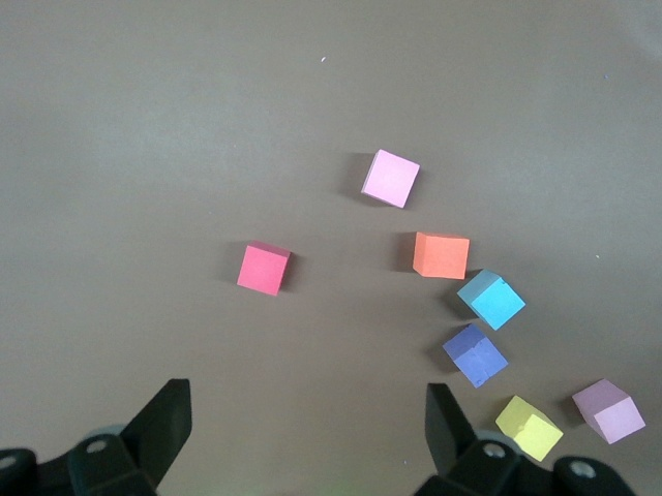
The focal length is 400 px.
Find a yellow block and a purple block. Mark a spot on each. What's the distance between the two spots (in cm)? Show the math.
Yellow block: pixel (522, 423), depth ≈ 62.5 cm
Purple block: pixel (477, 357), depth ≈ 59.9 cm
Offset across the image ≈ 13.8 cm
Depth offset = 62.5 − 59.9 = 2.6 cm
Straight-line distance = √(offset across the image² + depth offset²) = √(13.8² + 2.6²) = 14.0 cm
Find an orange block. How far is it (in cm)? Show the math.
Position in the image: (440, 253)
Edges: (415, 253), (466, 258)
Size in the image = √((466 − 415)² + (258 − 253)²) = 51 px
Real size ≈ 7.3 cm
Distance from the camera = focal length × real size / size in the image = 400 × 7.3 / 51 = 57.3 cm
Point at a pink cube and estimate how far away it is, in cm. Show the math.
Position in the image: (265, 260)
Edges: (243, 261), (283, 273)
Size in the image = √((283 − 243)² + (273 − 261)²) = 42 px
Real size ≈ 5.8 cm
Distance from the camera = focal length × real size / size in the image = 400 × 5.8 / 42 = 55.2 cm
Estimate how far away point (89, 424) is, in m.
0.66
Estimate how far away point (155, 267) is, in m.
0.62
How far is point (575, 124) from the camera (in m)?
0.61
